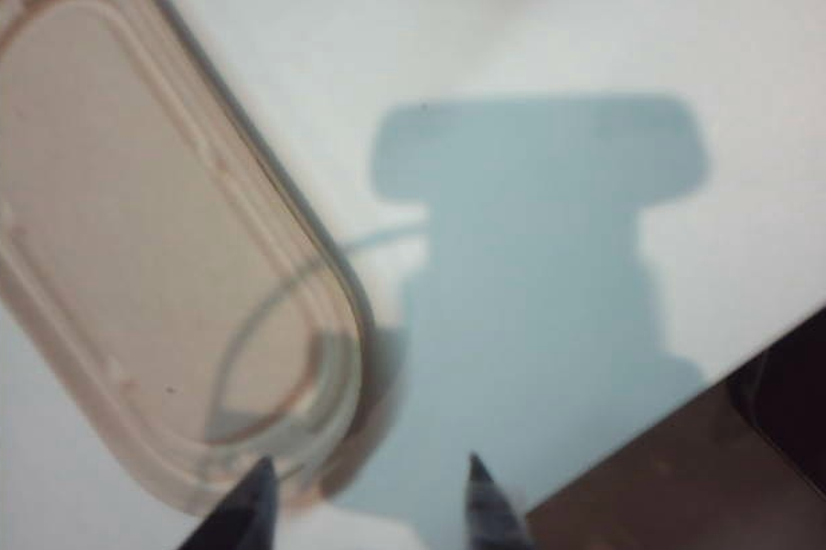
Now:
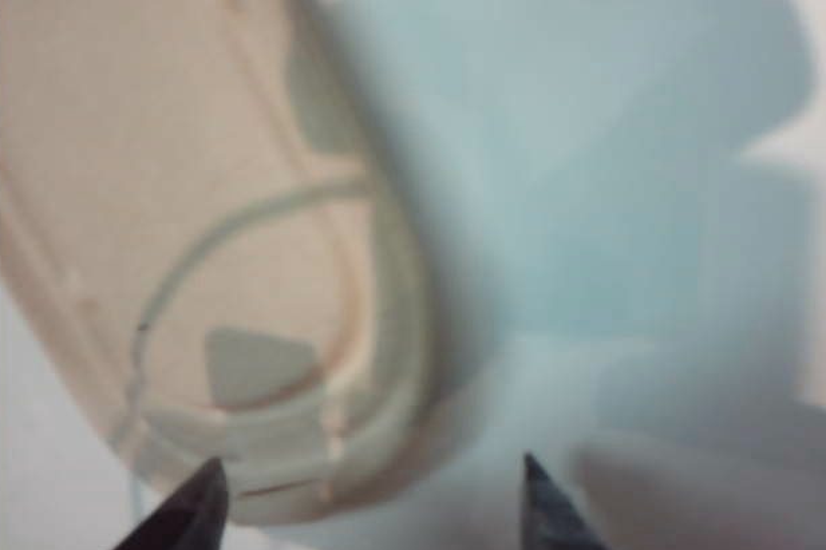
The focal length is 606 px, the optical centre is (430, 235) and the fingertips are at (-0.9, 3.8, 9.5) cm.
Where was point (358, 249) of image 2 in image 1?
[317, 312]
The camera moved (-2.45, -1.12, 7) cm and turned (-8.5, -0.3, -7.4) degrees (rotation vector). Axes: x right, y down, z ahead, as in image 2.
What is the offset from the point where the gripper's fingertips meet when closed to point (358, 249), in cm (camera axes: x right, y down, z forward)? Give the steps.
Match in image 1: (317, 312)
Lens distortion: small
Corrected for the turn = (317, 312) rotated by (8.5, 0.3, 7.4) degrees = (318, 207)
Disparity in y = 207 - 249 = -42 px
Pixels from centre = 207 - 235 = -28 px
Depth = (focal length × move down - pixels from centre × move ahead) / disparity = (606 × (-1.12) - (-28) × 7) / (-42) = (-678.72 - (-196)) / (-42) = -482.72 / (-42) = 11.5 cm
Right of the camera = (x - centre x) × depth / focal length = (358 - 430) × 11.5 / 606 = -1.4 cm
Down from the camera = (y - centre y) × depth / focal length = (249 - 235) × 11.5 / 606 = 0.3 cm
From the fingertips = (right, down, depth) - fingertips = (-1.4, 0.3, 11.5) - (-0.9, 3.8, 9.5) = (-0.5, -3.5, 2.0) cm
Between the fingers? no
